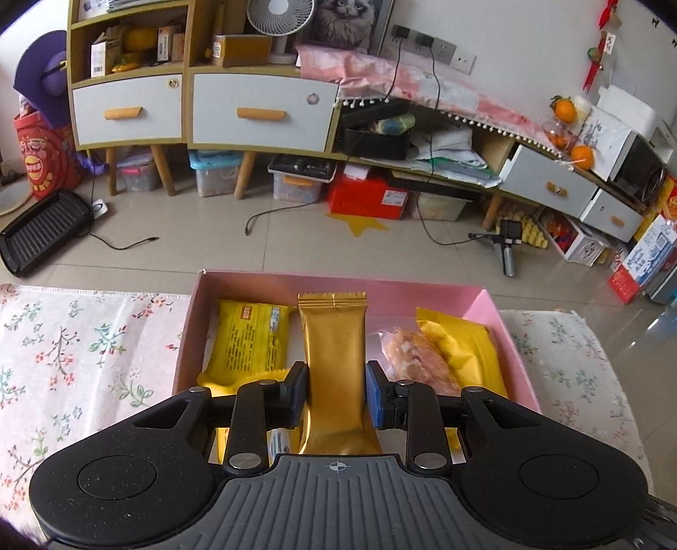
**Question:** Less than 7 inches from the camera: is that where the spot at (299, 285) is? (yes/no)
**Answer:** no

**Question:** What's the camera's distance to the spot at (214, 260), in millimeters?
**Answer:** 727

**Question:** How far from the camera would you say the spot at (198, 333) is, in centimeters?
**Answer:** 20.0

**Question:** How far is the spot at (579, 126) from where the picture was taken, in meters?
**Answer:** 0.875

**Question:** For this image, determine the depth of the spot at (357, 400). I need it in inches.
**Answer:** 5.5

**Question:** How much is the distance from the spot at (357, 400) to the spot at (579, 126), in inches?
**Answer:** 55.9

